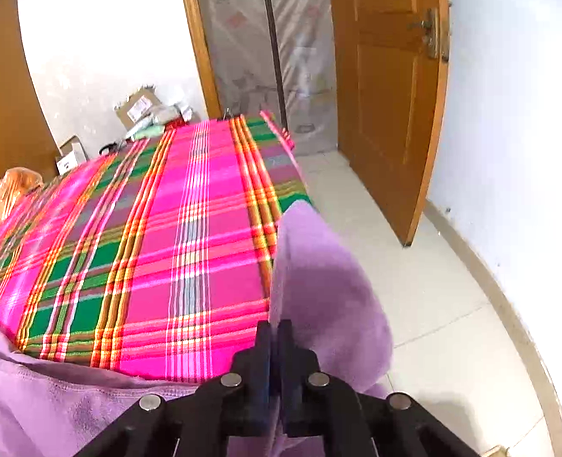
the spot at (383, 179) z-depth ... 1229 mm.
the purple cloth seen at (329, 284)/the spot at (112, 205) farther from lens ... The spot at (112, 205).
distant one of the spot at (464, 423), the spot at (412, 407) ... The spot at (464, 423).
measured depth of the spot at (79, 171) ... 464 mm.
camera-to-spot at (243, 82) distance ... 1439 mm.
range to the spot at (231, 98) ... 1484 mm.
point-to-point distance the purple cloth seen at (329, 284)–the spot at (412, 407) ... 104 mm.
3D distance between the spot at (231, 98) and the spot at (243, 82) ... 128 mm.
